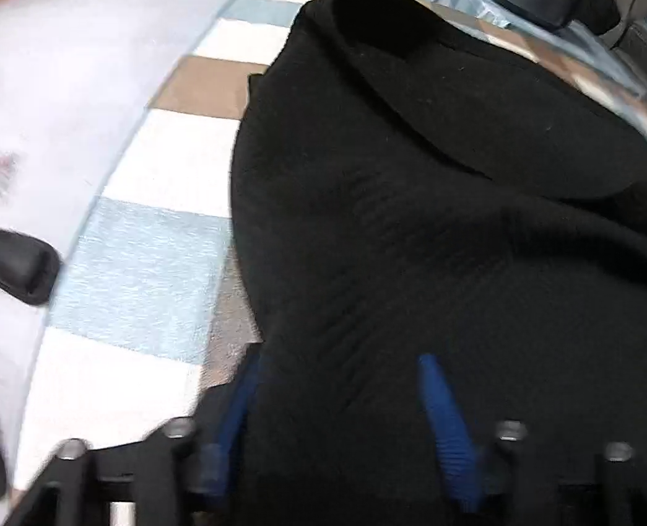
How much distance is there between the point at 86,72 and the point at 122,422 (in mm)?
1295

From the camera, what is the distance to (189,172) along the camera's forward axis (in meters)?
0.19

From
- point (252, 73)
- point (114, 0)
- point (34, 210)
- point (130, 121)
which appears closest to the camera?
point (252, 73)

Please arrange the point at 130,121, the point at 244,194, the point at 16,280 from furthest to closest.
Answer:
the point at 130,121 > the point at 16,280 > the point at 244,194

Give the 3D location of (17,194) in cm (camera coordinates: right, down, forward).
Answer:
(-74.7, -16.4, 70.0)

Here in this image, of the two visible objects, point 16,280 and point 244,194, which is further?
point 16,280

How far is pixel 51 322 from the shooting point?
13.5cm

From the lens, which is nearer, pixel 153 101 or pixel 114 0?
pixel 153 101

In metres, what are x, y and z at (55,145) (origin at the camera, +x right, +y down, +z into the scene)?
(-0.711, -0.304, 0.794)

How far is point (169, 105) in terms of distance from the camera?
0.21 m

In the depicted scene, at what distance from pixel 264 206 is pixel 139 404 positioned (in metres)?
0.09

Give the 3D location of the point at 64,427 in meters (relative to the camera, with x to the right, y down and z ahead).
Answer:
(-0.102, 0.064, 0.115)

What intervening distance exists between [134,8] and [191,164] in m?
1.63

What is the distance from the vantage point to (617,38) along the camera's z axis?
1926mm

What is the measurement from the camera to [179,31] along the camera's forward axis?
1.15 meters

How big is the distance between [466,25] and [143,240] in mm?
448

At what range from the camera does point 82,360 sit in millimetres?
130

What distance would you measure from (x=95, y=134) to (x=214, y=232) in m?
0.92

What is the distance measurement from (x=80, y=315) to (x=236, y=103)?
0.515ft

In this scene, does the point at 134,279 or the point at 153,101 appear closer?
the point at 134,279

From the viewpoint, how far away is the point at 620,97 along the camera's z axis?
0.44 meters

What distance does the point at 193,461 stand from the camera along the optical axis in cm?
6.6

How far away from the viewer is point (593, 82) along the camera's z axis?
42.5 centimetres
